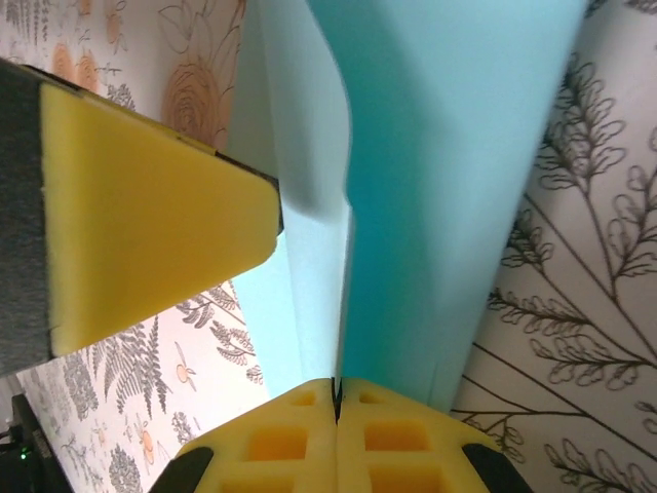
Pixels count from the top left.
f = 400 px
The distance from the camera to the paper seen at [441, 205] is 8 centimeters.
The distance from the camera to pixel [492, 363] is 8 centimeters.
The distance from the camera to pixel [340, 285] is 10 centimeters.
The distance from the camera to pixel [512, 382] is 8 centimeters.
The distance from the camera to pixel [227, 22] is 12 centimeters.
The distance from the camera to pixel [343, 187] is 10 centimeters.
